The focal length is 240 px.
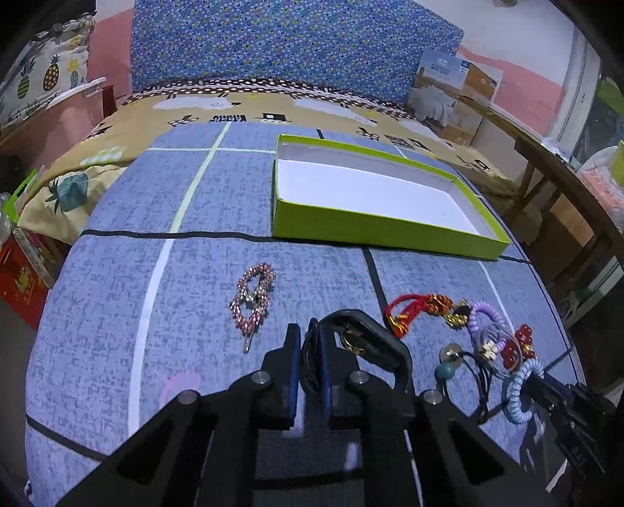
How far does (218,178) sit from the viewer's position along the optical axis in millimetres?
226

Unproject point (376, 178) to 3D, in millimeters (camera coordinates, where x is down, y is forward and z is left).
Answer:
(-116, 289, -88)

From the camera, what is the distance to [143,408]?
8.6 centimetres

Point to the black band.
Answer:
[384,343]

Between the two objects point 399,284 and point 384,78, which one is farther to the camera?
point 384,78

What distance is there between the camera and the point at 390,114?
41.97 inches

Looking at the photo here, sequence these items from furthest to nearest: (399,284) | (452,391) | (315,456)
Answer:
(399,284)
(452,391)
(315,456)

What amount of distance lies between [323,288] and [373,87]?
1515 millimetres

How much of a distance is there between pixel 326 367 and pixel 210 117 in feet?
2.290

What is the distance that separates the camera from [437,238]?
197mm

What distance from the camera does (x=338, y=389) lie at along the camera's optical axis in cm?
7.0

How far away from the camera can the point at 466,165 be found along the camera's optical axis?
0.778 meters

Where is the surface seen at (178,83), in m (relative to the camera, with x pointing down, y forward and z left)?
(-0.969, 0.838, 0.685)

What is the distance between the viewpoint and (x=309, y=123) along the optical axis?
2.038 ft

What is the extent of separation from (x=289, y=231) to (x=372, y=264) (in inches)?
2.73

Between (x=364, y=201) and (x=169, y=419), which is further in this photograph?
(x=364, y=201)

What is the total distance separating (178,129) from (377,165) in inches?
12.60

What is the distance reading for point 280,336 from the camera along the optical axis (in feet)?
0.442
